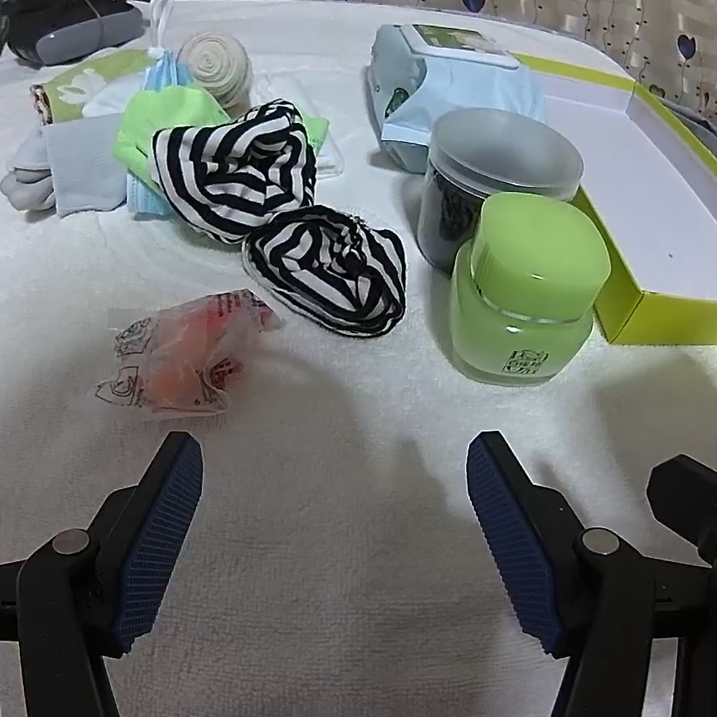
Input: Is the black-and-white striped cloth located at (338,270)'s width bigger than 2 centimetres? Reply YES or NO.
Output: YES
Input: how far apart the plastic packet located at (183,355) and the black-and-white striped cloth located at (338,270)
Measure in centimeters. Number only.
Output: 7.0
